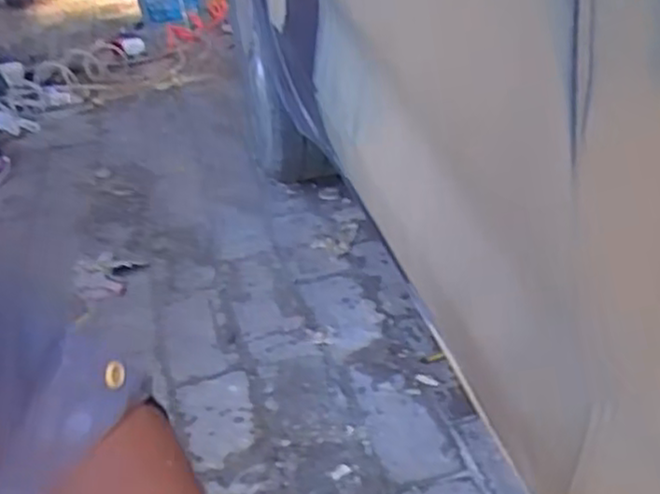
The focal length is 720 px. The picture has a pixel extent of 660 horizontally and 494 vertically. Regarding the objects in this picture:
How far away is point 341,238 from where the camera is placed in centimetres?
129.3

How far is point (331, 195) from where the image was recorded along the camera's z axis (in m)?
1.405

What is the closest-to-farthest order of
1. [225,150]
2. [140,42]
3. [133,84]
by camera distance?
[225,150], [133,84], [140,42]

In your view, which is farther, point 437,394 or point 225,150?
point 225,150

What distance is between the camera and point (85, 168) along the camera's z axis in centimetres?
159.4

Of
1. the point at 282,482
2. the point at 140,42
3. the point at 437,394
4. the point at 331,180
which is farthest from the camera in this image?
the point at 140,42

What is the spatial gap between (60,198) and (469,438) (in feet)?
3.241

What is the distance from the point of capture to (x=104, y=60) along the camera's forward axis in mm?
2067

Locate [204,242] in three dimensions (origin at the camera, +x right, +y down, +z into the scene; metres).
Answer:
(-0.220, -0.008, 1.313)

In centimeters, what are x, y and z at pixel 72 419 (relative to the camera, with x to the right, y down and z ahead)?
(-10.9, 7.4, 32.1)

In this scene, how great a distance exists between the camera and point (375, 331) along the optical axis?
110.5 centimetres

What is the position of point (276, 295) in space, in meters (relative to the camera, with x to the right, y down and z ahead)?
(-0.085, 0.079, 1.193)

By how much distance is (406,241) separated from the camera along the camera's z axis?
59.9 cm

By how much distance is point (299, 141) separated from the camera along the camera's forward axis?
116.5 cm

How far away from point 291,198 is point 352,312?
36.6 cm

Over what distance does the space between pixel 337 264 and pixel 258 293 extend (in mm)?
148

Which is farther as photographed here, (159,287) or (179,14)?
(179,14)

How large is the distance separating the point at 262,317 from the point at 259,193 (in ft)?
1.275

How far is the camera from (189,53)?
2.186 metres

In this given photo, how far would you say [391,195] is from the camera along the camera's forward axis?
0.620 m

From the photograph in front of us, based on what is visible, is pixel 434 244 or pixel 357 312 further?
pixel 357 312

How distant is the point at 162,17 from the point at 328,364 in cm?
154.0

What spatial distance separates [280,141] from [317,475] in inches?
24.67
